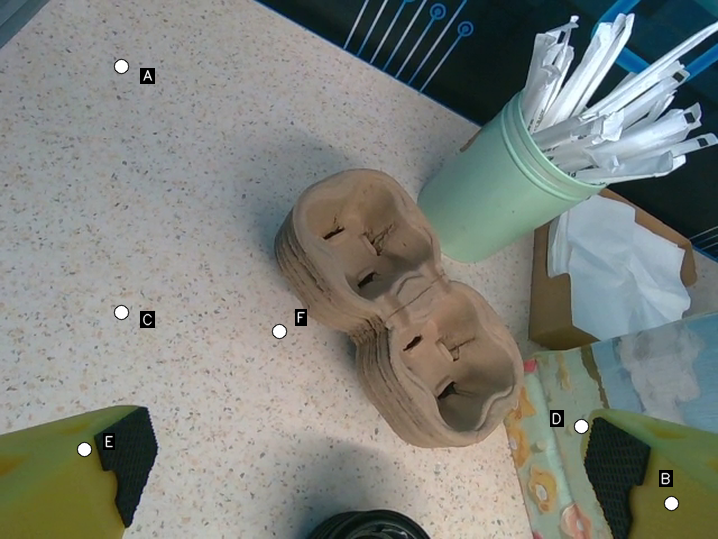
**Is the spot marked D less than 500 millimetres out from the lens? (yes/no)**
Yes.

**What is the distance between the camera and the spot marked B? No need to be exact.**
68 millimetres.

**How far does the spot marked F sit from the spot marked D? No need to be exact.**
248 millimetres.

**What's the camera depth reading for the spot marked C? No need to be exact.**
316 millimetres.

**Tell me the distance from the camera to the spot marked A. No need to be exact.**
391 millimetres.

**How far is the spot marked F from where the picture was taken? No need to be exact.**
359 millimetres.

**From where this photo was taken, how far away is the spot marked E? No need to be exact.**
72 millimetres.

